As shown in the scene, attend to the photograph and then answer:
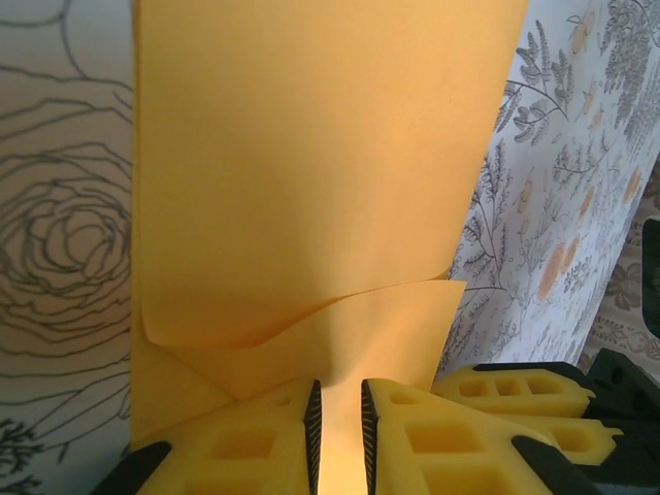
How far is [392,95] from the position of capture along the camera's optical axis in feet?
0.270

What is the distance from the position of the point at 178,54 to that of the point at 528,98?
0.125 metres

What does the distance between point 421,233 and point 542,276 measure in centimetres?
16.4

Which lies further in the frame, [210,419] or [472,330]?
[472,330]

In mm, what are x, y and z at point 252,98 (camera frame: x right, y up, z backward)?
(-12, 22, -60)

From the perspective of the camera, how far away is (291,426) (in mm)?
68

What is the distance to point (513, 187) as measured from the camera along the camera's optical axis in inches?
6.00

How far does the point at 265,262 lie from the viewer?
0.072 meters

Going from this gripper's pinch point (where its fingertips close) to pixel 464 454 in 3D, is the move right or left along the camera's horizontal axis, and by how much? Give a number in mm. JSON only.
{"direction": "right", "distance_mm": 18}

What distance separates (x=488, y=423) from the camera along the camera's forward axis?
0.220 ft

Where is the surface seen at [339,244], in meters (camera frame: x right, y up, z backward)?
(0.001, 0.001, -0.086)

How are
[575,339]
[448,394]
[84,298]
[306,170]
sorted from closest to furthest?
[84,298], [306,170], [448,394], [575,339]

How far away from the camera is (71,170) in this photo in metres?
0.046

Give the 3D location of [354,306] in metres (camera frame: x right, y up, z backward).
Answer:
(0.005, -0.014, -0.096)

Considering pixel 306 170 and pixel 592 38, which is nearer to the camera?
pixel 306 170

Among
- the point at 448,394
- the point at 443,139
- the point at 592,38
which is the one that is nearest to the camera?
the point at 443,139

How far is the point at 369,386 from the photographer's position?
0.084 meters

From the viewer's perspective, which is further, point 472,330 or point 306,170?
point 472,330

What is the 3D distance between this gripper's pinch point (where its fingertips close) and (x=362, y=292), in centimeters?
2.4

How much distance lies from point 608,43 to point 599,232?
0.660 feet

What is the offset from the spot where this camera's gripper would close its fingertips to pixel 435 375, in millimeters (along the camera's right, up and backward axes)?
(38, -16, -63)

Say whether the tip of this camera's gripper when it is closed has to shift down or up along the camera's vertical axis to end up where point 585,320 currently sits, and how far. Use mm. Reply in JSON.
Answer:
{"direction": "down", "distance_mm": 51}

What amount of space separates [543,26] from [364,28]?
89 millimetres

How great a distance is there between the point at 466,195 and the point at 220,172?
86 millimetres

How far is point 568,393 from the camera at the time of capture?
0.134m

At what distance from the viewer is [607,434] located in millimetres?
115

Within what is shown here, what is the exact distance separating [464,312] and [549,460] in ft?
0.339
